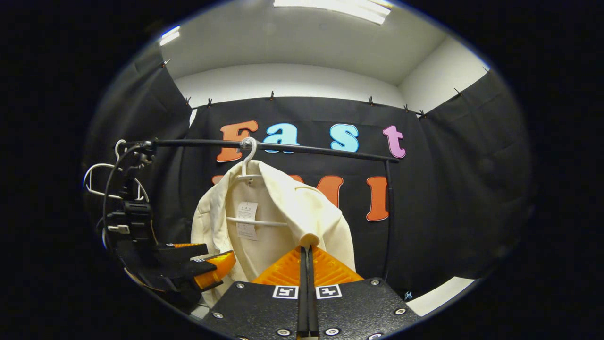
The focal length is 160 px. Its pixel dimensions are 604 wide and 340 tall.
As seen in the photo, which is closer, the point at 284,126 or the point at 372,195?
the point at 372,195

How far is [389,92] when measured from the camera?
200.4cm

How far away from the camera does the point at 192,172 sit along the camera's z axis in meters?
0.898

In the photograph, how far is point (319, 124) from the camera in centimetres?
102.0

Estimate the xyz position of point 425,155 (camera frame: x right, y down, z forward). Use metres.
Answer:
(1.058, -0.177, 0.976)

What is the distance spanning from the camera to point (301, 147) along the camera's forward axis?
1.195 feet

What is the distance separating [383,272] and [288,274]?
527 millimetres

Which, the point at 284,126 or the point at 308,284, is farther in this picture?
the point at 284,126

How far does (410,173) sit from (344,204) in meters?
0.606

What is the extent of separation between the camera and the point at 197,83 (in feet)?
4.546

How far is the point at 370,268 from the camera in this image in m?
0.766

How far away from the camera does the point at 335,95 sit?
181.5 cm

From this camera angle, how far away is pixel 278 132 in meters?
1.001

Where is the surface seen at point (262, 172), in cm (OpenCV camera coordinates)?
(-7.5, -0.3, 27.1)

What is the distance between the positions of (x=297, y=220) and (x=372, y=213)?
838 millimetres

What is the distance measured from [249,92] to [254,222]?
75.29 inches

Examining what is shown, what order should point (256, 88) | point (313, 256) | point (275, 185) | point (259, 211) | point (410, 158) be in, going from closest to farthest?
point (313, 256), point (275, 185), point (259, 211), point (410, 158), point (256, 88)
